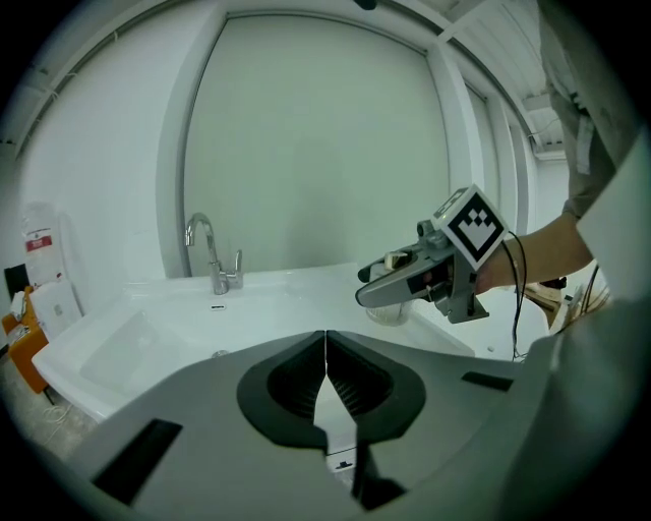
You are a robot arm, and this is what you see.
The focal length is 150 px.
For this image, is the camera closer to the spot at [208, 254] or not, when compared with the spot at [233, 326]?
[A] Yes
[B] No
[B]
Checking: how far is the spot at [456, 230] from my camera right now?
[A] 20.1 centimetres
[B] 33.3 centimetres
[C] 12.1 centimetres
[C]
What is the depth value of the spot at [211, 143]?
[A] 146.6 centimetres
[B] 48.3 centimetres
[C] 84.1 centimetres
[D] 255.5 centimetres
[B]
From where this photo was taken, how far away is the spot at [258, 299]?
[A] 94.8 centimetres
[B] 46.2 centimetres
[B]
